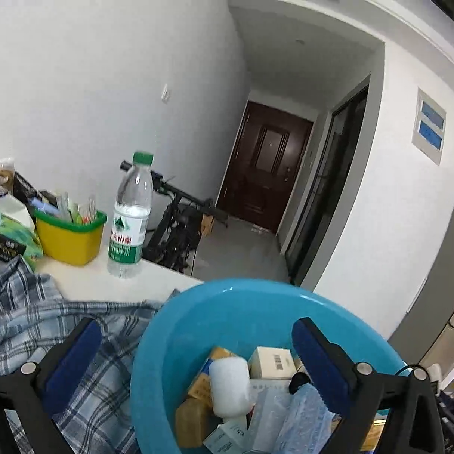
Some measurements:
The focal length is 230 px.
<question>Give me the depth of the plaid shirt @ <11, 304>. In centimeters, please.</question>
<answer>24.7 centimeters</answer>
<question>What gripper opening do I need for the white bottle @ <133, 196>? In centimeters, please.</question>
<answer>6.1 centimeters</answer>
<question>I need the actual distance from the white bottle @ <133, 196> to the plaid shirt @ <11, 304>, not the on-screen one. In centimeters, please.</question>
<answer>26.3 centimeters</answer>
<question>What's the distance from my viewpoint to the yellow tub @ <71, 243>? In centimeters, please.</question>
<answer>37.7 centimeters</answer>
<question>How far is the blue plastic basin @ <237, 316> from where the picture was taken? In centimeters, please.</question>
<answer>29.6 centimeters</answer>
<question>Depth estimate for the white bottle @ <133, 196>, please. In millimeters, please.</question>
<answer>360 millimeters</answer>
